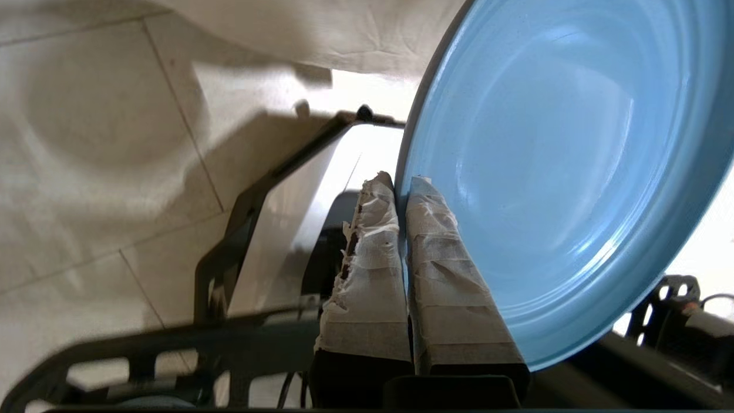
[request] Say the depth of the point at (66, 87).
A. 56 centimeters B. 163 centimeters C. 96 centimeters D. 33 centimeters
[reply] A. 56 centimeters
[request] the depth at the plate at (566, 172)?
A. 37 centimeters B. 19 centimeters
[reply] B. 19 centimeters
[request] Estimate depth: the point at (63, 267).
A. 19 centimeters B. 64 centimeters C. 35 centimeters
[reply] B. 64 centimeters
